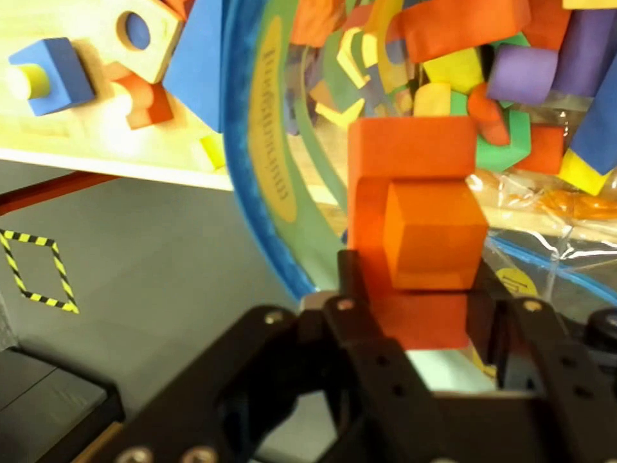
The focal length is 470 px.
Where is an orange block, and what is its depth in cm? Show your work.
Location: (484, 111)
Edges: (473, 89), (504, 145)
Span in pixels = √((504 − 473)² + (145 − 89)²) = 64 px
Actual span ≈ 4.8 cm
Depth = focal length × actual span / span in pixels = 470 × 4.8 / 64 = 35.2 cm
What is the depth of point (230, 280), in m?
2.08
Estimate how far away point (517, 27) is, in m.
0.29
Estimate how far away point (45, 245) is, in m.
2.54
